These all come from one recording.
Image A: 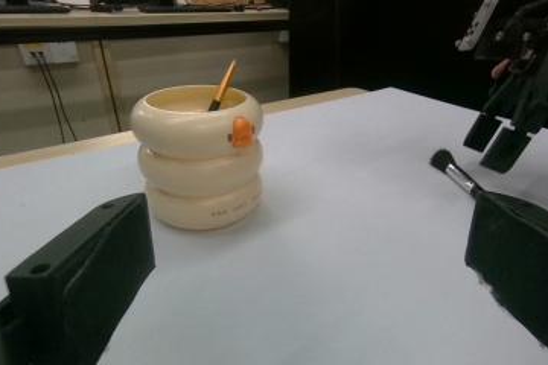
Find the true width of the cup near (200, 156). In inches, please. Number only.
3.8
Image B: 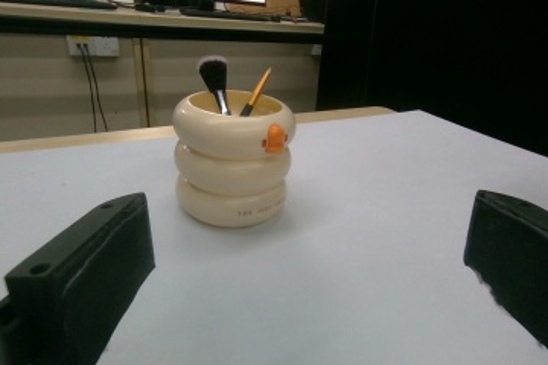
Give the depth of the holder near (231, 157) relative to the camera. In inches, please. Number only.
9.8
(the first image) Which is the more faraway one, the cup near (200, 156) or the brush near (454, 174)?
brush
